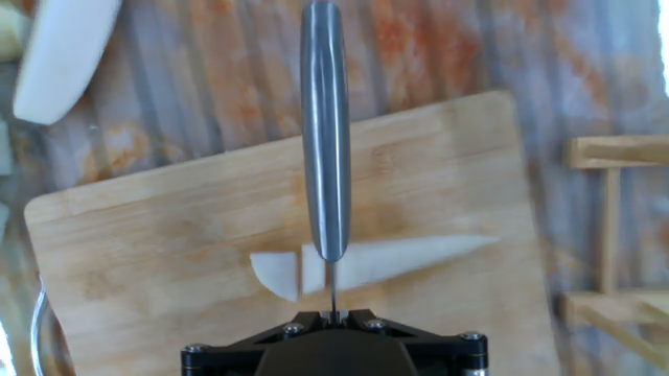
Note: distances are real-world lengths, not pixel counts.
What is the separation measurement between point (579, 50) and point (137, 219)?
1.080 ft

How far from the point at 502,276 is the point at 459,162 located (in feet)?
0.281

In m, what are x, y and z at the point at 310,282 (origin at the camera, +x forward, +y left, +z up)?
(0.315, 0.018, -0.059)

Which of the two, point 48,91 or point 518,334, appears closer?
point 48,91

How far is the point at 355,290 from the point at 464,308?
0.078 meters

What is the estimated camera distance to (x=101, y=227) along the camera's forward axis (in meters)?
0.322

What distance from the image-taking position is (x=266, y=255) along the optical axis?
0.320 m

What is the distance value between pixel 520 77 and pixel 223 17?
21.2 centimetres

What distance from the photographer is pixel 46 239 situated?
32.2cm

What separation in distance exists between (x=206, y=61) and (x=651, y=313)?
1.176ft

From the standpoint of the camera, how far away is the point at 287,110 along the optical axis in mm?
333

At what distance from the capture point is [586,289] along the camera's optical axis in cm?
35.2

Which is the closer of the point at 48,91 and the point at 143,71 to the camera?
the point at 48,91

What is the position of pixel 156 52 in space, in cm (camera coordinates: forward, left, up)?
(32.8, 12.6, 9.8)

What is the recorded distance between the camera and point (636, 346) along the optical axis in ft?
0.932

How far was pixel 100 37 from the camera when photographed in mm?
309

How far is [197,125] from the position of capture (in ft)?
1.093

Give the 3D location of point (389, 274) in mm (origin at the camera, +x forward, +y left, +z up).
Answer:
(318, -34, -54)

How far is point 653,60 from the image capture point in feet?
1.103

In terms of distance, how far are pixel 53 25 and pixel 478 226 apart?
0.305 m
